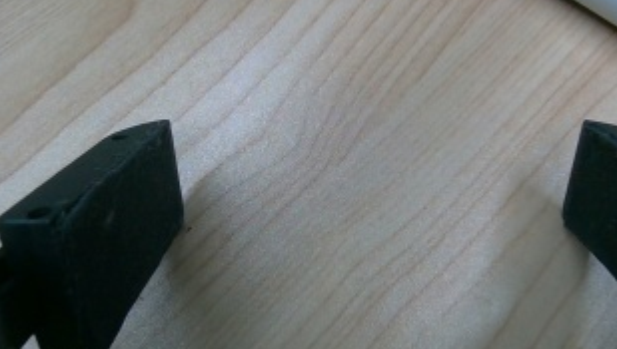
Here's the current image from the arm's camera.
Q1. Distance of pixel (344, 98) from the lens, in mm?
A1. 108 mm.

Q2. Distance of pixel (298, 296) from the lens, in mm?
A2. 92 mm.

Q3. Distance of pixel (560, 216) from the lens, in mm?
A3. 94 mm.

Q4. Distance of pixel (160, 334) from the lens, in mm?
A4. 92 mm.

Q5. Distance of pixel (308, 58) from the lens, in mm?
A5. 113 mm.

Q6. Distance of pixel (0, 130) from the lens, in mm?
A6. 112 mm.

